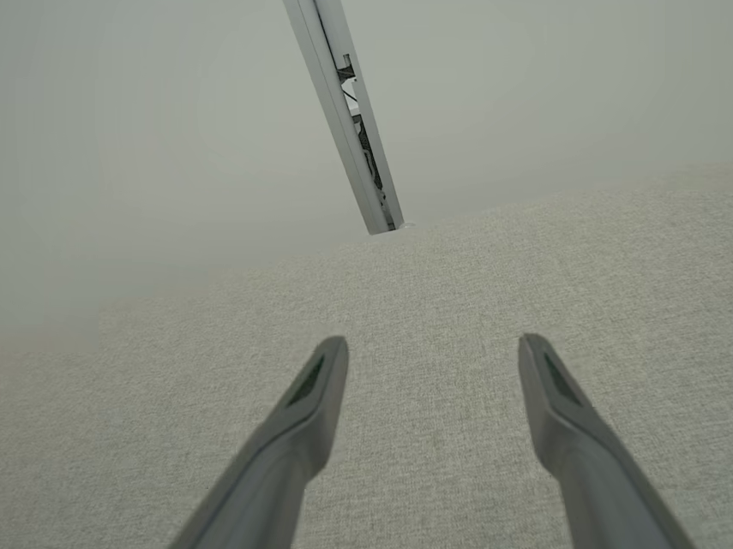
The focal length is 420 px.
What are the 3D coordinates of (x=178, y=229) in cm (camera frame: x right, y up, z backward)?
(-30.8, 7.2, -75.7)

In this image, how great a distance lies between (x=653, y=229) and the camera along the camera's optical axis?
28.7 centimetres

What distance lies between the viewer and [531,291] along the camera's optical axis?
0.263 m

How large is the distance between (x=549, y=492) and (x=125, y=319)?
41.7 centimetres

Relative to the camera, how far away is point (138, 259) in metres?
0.791

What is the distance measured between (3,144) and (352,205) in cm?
53.1

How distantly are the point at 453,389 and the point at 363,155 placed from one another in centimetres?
53.3

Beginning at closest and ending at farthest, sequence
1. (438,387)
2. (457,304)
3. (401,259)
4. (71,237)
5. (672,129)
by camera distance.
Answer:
1. (438,387)
2. (457,304)
3. (401,259)
4. (672,129)
5. (71,237)

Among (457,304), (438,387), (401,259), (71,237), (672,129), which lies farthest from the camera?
(71,237)

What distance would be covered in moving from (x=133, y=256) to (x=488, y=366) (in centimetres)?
73.8

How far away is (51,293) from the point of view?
0.841 meters

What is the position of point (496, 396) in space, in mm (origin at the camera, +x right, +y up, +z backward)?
(65, -61, -201)

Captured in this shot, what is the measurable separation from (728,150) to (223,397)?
784 mm

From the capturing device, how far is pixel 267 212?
0.730m

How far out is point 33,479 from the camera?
263 millimetres

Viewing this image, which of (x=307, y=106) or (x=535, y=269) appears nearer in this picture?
(x=535, y=269)

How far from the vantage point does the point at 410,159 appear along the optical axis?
0.677 metres

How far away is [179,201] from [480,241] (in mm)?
555

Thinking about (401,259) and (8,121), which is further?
(8,121)

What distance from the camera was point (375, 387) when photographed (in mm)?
233

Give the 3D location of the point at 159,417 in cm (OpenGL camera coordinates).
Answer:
(-12.6, -8.9, -27.1)

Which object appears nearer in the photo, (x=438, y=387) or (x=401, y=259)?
(x=438, y=387)

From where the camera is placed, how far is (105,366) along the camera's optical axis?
0.361 meters
